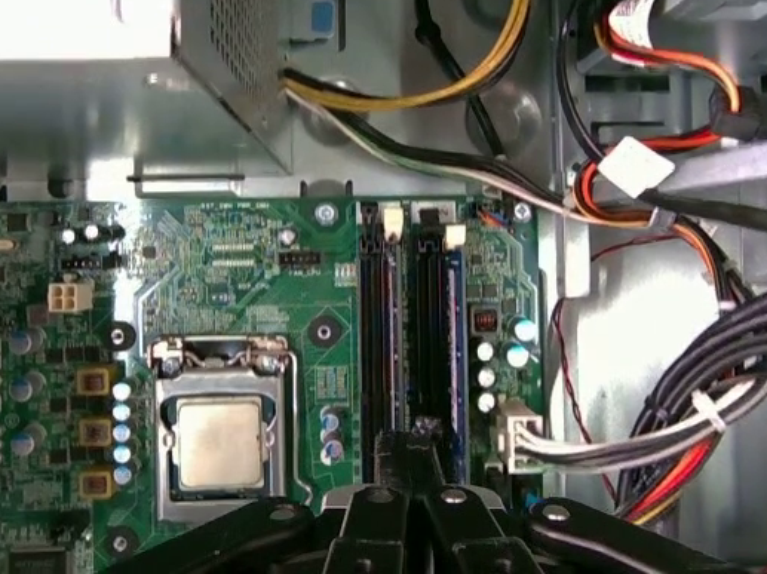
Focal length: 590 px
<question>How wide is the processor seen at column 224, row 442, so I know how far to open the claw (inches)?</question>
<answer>1.2 in.</answer>
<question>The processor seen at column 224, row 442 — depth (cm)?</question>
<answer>20.8 cm.</answer>
